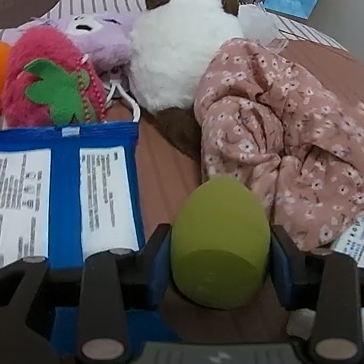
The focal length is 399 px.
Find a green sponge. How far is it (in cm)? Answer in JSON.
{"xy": [221, 239], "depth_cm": 13.1}
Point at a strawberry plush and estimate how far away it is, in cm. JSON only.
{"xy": [50, 87], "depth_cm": 19.2}
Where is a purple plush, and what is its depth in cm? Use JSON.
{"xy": [101, 37], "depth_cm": 22.9}
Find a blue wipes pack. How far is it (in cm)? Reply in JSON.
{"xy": [61, 186], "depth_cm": 16.8}
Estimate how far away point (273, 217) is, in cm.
16.9
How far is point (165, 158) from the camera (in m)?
0.217
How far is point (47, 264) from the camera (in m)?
0.094
